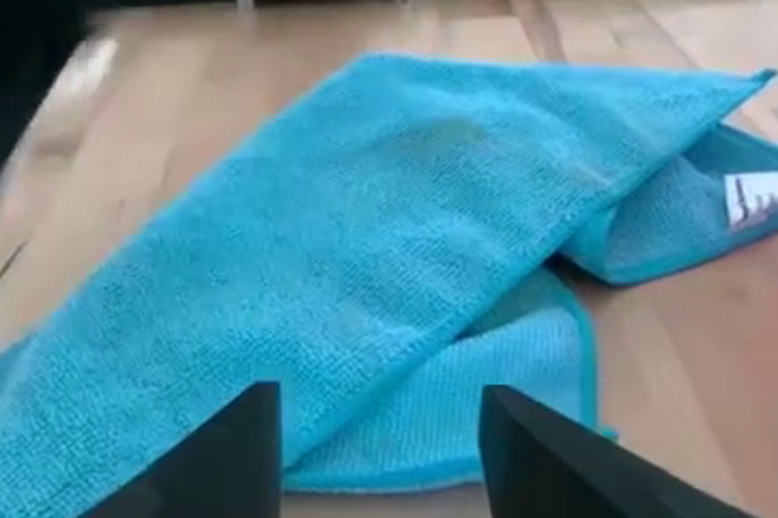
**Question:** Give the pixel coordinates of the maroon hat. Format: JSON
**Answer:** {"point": null}

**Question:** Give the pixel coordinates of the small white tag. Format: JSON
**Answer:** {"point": [759, 194]}

